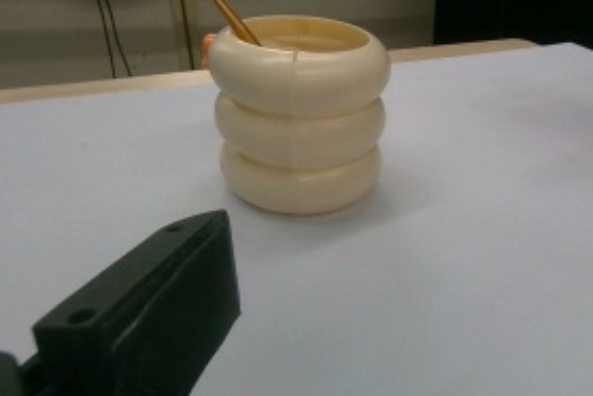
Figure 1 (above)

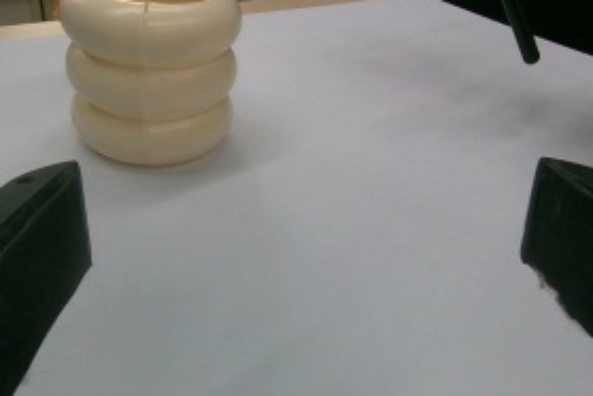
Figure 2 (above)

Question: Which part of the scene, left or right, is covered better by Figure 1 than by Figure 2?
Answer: left

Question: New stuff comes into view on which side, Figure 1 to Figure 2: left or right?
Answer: right

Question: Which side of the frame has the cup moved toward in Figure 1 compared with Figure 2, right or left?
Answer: right

